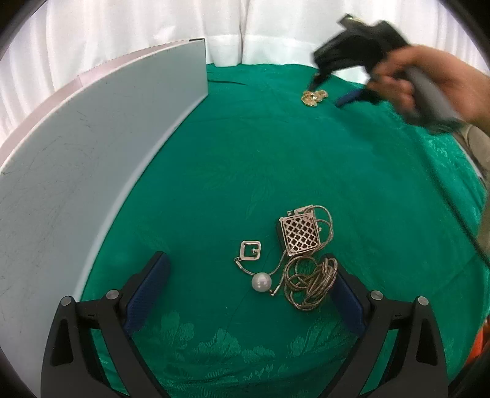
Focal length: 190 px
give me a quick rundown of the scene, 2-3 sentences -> A small tangle of tan cord with a square lattice piece, an open square piece and a white bead lies on a green cloth between two dark gripper jaws. A pale panel stands along the left side and white curtains hang at the back. At the upper right, a person's hand holds a dark tool over another small tan item.
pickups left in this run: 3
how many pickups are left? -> 3 pickups left
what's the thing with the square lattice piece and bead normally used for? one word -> Jewelry
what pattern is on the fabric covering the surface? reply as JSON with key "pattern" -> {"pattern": "floral"}
